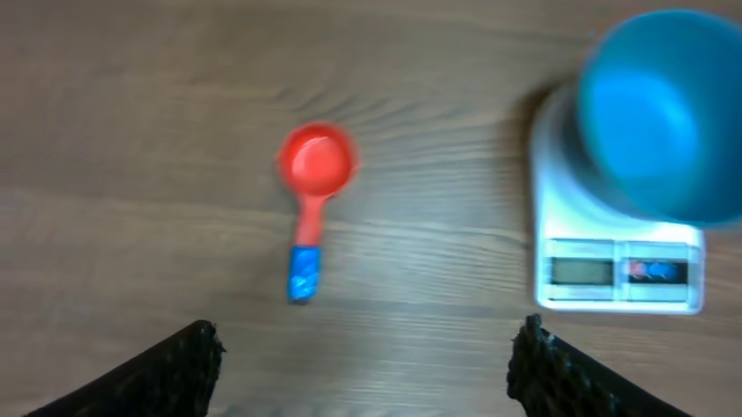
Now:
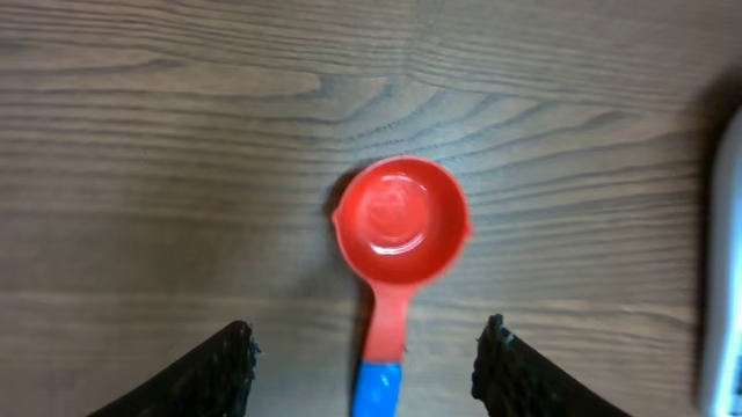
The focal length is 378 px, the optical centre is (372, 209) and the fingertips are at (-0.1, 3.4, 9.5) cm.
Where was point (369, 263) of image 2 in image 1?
[300, 184]
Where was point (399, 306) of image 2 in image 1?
[317, 208]
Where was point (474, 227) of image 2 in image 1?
[364, 164]
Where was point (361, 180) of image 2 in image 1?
[295, 137]
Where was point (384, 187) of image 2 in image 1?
[311, 143]
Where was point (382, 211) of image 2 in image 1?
[310, 157]
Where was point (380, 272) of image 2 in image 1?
[306, 189]
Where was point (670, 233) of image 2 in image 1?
[503, 183]
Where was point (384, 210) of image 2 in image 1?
[311, 157]
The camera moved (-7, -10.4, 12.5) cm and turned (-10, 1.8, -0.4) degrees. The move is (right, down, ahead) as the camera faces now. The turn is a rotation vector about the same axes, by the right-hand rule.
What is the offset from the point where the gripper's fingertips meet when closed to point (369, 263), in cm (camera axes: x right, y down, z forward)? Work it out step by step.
Match in image 1: (300, 184)
Lens distortion: small
Without the rotation = (300, 184) rotated by (10, -1.8, 0.4) degrees = (286, 115)
Disparity in y = 115 − 263 = -148 px
Pixels from centre = 115 − 209 = -94 px
Depth = (focal length × move down − pixels from centre × move ahead) / disparity = (378 × (-10.4) − (-94) × 12.5) / (-148) = (-3931.2 − (-1175)) / (-148) = -2756.2 / (-148) = 18.6 cm
Right of the camera = (x − centre x) × depth / focal length = (369 − 372) × 18.6 / 378 = -0.1 cm
Down from the camera = (y − centre y) × depth / focal length = (263 − 209) × 18.6 / 378 = 2.7 cm
From the fingertips = (right, down, depth) − fingertips = (-0.1, 2.7, 18.6) − (-0.1, 3.4, 9.5) = (0.0, -0.7, 9.1) cm
Between the fingers? no
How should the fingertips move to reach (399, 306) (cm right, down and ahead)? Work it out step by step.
Match in image 1: (317, 208)
Lens distortion: small
Without the rotation = (317, 208) rotated by (10, -1.8, 0.4) degrees = (304, 141)
Disparity in y = 141 − 306 = -165 px
Pixels from centre = 141 − 209 = -68 px
Depth = (focal length × move down − pixels from centre × move ahead) / disparity = (378 × (-10.4) − (-68) × 12.5) / (-165) = (-3931.2 − (-850)) / (-165) = -3081.2 / (-165) = 18.7 cm
Right of the camera = (x − centre x) × depth / focal length = (399 − 372) × 18.7 / 378 = 1.3 cm
Down from the camera = (y − centre y) × depth / focal length = (306 − 209) × 18.7 / 378 = 4.8 cm
From the fingertips = (right, down, depth) − fingertips = (1.3, 4.8, 18.7) − (-0.1, 3.4, 9.5) = (1.4, 1.4, 9.2) cm
Between the fingers? no
